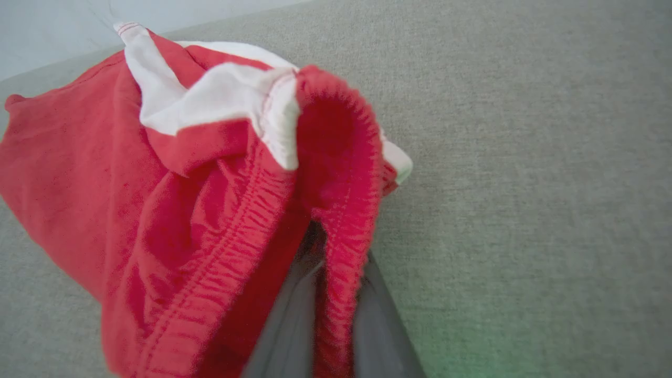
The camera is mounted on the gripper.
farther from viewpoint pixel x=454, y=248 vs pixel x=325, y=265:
pixel x=454, y=248
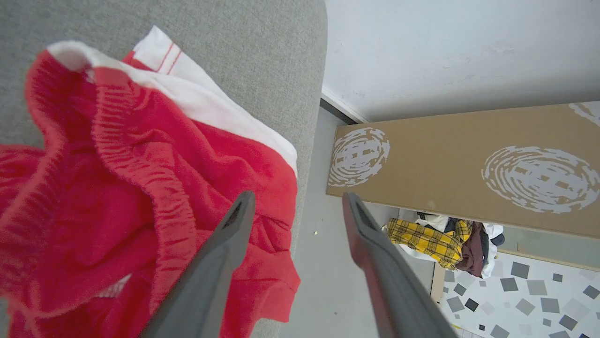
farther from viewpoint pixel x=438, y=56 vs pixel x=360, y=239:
pixel x=438, y=56
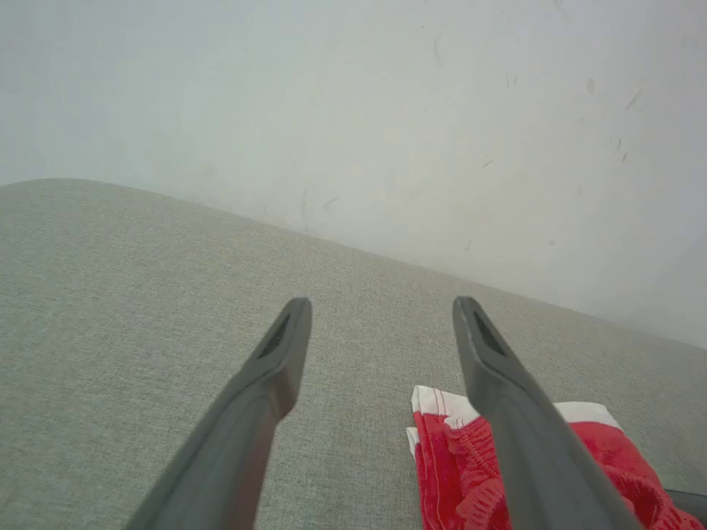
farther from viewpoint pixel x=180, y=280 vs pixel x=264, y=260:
pixel x=264, y=260
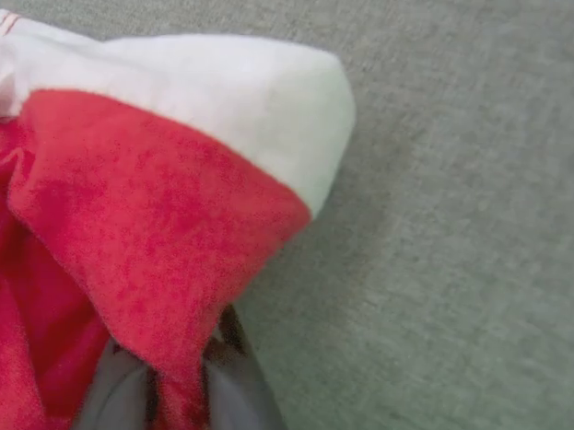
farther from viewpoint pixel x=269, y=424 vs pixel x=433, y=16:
pixel x=433, y=16
